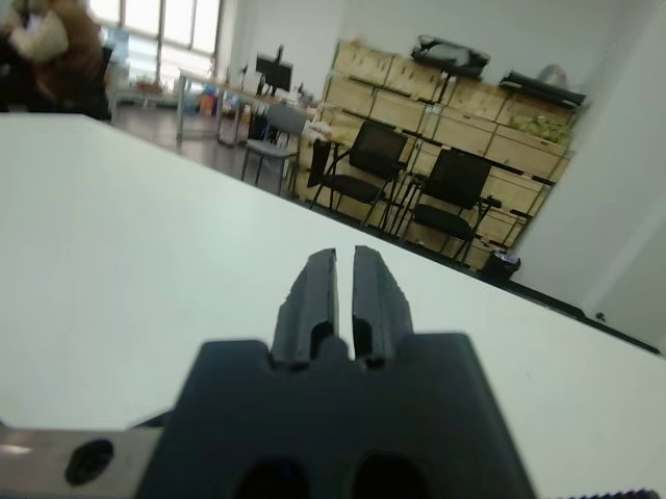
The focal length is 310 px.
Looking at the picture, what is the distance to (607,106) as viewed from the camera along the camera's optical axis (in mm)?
2094

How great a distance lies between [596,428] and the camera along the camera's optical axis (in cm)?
32.5

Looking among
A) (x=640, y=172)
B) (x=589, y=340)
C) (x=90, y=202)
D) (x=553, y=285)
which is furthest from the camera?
(x=553, y=285)

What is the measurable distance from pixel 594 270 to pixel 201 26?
5.570 meters

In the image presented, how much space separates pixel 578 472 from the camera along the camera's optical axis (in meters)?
0.265

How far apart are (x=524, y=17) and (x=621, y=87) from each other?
1.082 m

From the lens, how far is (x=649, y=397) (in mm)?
416

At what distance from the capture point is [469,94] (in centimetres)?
267.6

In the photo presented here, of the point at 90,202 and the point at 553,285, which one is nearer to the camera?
the point at 90,202

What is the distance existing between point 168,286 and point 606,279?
9.552ft

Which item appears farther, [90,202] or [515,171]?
[515,171]

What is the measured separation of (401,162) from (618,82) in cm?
155.7

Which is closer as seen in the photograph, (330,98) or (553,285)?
(553,285)

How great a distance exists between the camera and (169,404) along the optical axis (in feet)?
0.690

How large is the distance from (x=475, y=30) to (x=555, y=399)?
3324mm

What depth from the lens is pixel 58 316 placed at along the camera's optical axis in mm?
243

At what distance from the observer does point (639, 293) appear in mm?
2164

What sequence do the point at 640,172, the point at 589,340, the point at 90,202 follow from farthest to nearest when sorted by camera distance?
the point at 640,172
the point at 589,340
the point at 90,202

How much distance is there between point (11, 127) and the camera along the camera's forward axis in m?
0.575

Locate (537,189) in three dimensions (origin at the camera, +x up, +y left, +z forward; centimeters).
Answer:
(63.8, -160.0, 254.2)

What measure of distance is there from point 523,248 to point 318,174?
1.792 meters

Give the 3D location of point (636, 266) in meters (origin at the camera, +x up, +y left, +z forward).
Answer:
(0.002, -2.067, 2.143)

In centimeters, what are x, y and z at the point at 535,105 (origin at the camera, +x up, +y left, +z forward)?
(134.7, -159.9, 255.6)
